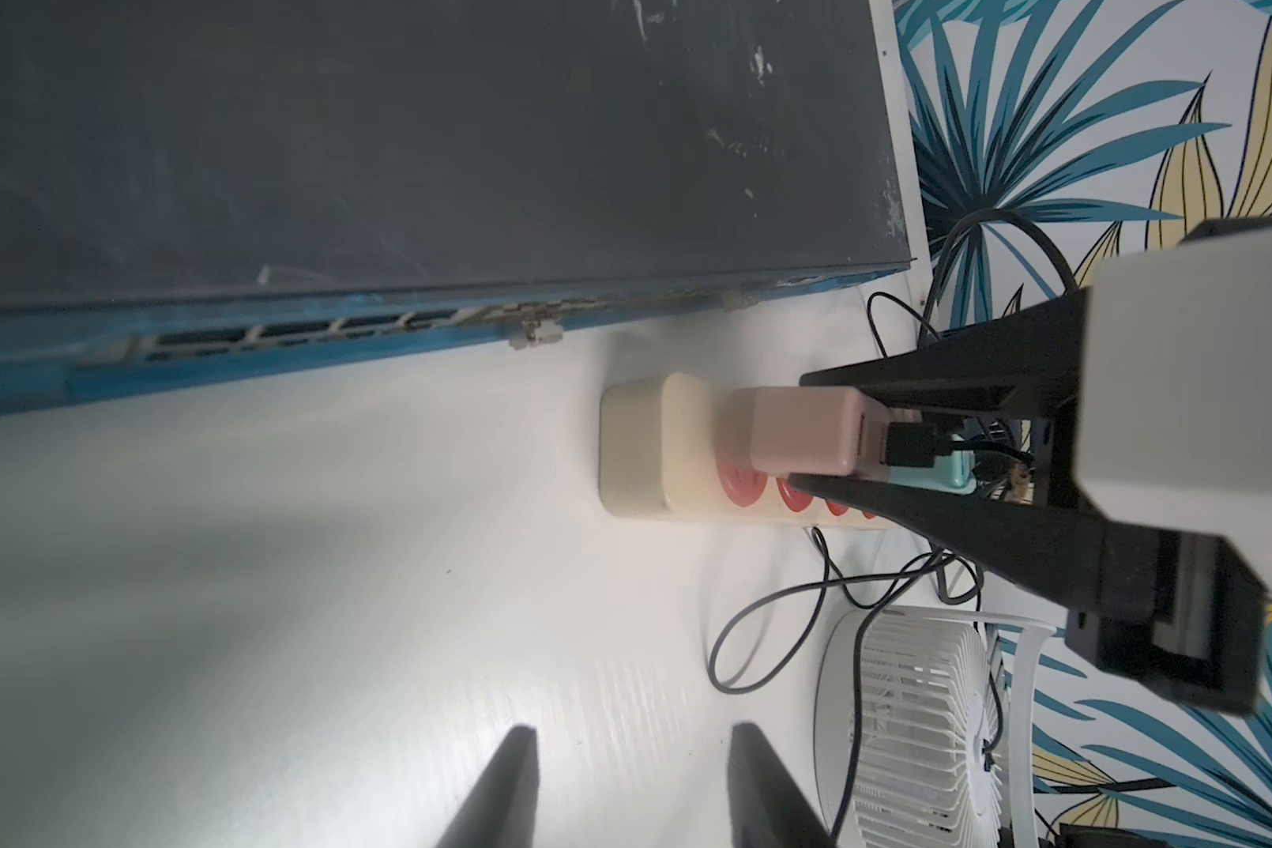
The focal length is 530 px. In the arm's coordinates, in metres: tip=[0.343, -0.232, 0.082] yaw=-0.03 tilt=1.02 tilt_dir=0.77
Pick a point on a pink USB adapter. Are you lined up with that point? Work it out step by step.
Pink USB adapter: pixel (803, 431)
Where the gripper would land, going straight down: (442, 686)
Gap right in the picture ≈ 0.080 m
Gap up in the picture ≈ 0.066 m
Picture right, in the arm's axes = (cos(yaw), sin(yaw)) = (cos(-0.03), sin(-0.03)) = (1.000, -0.030)
Picture up, in the arm's axes = (-sin(yaw), cos(yaw)) = (0.030, 1.000)
Move = gap right × picture right + gap up × picture up = 0.080 × (1.000, -0.030) + 0.066 × (0.030, 1.000) = (0.082, 0.064) m
New position = tip + move = (0.343, -0.232) + (0.082, 0.064) = (0.425, -0.168) m
Length of the move = √(0.082² + 0.064²) = 0.104 m
Lined up (within 0.02 m)? 0.104 ≥ 0.02, so no
